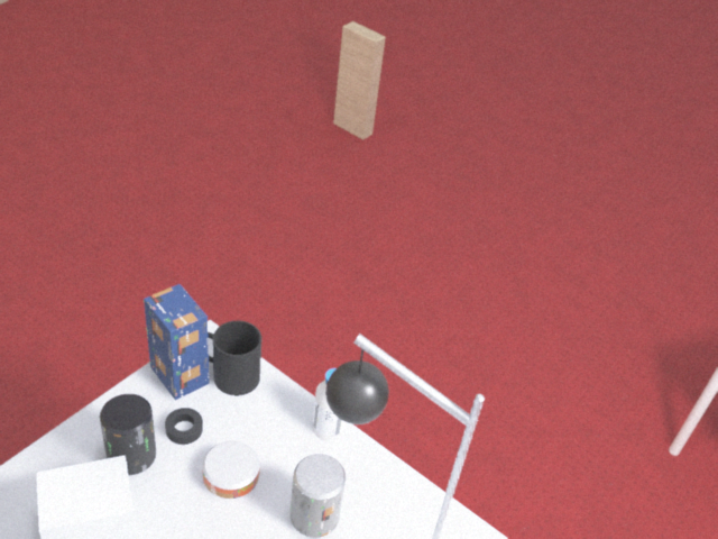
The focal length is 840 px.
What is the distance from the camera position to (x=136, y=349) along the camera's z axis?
7.968ft

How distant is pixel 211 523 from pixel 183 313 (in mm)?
314

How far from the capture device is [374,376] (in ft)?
2.827

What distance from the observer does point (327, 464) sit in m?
1.183

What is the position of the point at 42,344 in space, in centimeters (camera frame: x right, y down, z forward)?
(-90.7, 21.4, 240.8)

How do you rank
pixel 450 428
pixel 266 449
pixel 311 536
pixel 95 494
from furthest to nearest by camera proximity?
pixel 450 428 > pixel 266 449 > pixel 311 536 > pixel 95 494

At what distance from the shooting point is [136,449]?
4.007 ft

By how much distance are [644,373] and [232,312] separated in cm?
127.1

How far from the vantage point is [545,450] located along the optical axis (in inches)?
91.11

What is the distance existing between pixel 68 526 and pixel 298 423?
395mm

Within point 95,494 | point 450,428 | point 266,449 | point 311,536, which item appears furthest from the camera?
point 450,428

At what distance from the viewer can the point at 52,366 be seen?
7.719ft

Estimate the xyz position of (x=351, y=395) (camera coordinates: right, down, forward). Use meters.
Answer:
(-0.007, 0.128, 0.850)

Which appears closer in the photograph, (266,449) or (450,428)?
(266,449)

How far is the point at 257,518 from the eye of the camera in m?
1.233

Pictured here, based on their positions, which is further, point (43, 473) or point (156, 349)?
point (156, 349)

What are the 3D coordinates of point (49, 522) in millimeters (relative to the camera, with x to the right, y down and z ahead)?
(-403, 330, 1098)

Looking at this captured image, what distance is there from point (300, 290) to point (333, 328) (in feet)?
0.627

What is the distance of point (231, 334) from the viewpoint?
1397 millimetres

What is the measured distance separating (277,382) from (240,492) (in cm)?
23.1

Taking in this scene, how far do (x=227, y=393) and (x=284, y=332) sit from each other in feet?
3.757

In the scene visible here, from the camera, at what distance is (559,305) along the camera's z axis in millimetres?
2747
